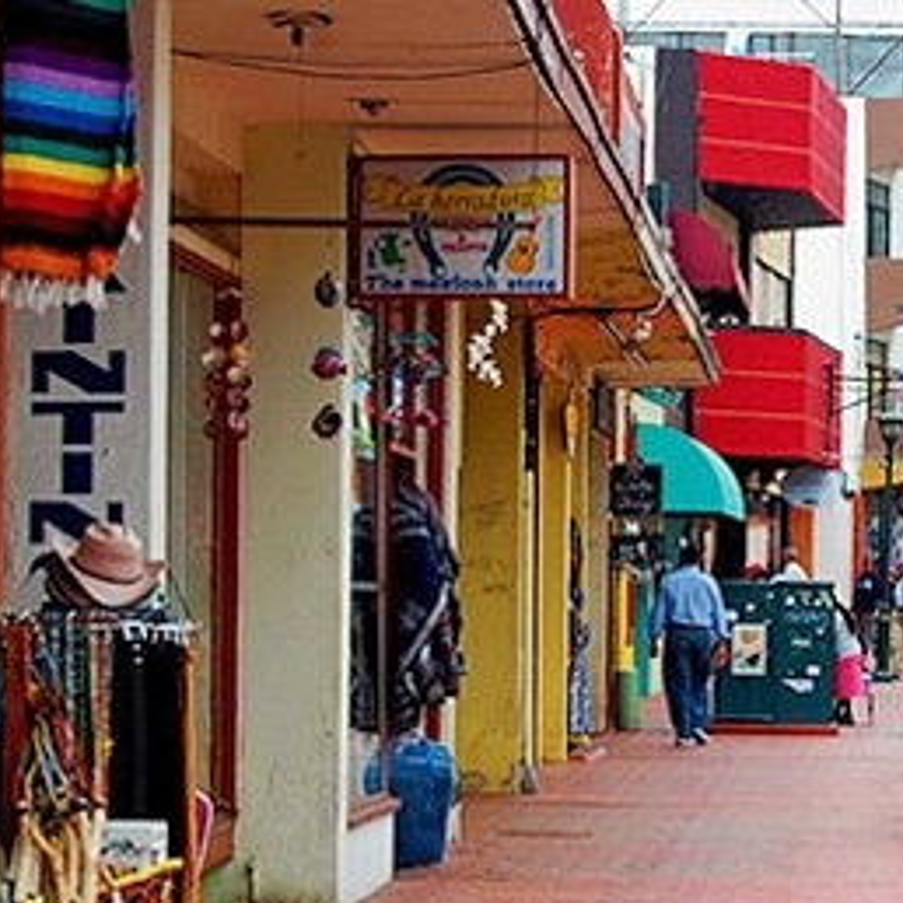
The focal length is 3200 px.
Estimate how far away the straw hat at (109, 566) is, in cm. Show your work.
Edges: (42, 566), (164, 566)
True size: about 32.8 cm
Size in the image = 164 - 42 = 122 px
Distance from the camera = focal length * true size / size in the image = 3200 * 32.8 / 122 = 860.3 cm
